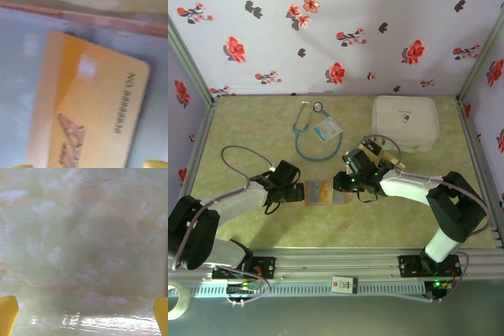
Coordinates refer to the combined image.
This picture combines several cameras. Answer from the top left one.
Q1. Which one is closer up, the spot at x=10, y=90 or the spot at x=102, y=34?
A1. the spot at x=102, y=34

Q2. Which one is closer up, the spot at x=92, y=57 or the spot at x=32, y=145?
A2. the spot at x=92, y=57

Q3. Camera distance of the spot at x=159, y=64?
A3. approximately 5.2 inches

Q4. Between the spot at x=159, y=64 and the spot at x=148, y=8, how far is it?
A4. approximately 0.9 inches

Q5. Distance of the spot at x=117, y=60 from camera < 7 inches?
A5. yes

